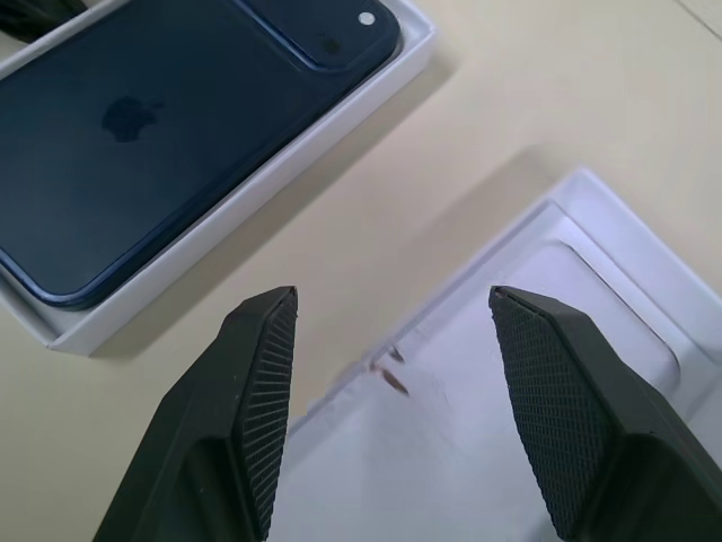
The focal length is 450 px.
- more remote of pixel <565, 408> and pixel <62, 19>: Pixel <62, 19>
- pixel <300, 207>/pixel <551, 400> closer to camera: Pixel <551, 400>
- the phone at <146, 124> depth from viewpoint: 159 millimeters
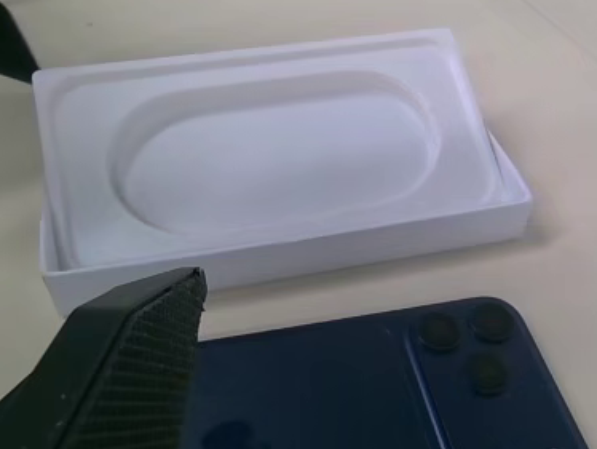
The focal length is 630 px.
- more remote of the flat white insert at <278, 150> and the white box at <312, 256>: The flat white insert
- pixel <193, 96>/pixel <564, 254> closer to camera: Pixel <564, 254>
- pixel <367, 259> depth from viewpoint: 226 millimeters
